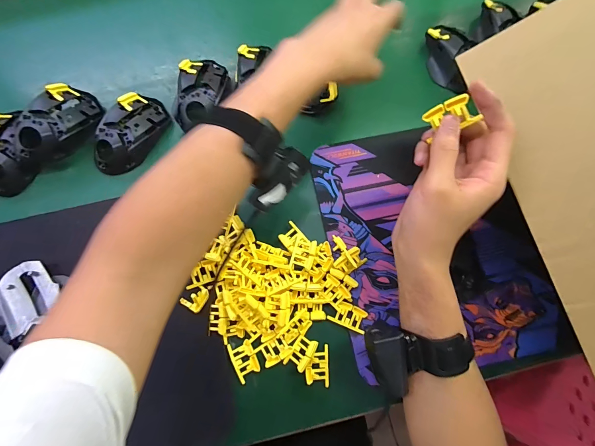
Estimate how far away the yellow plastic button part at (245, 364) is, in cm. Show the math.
Edge pixels: (228, 344), (244, 383)
Actual size ≈ 4.8 cm
Apparent size = √((244 − 228)² + (383 − 344)²) = 42 px
Focal length ≈ 300 px
Distance = focal length × actual size ÷ apparent size = 300 × 4.8 ÷ 42 = 34.3 cm
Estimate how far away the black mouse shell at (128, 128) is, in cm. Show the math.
Edge pixels: (155, 98), (100, 171)
Actual size ≈ 12.0 cm
Apparent size = √((155 − 100)² + (171 − 98)²) = 91 px
Distance = focal length × actual size ÷ apparent size = 300 × 12.0 ÷ 91 = 39.6 cm
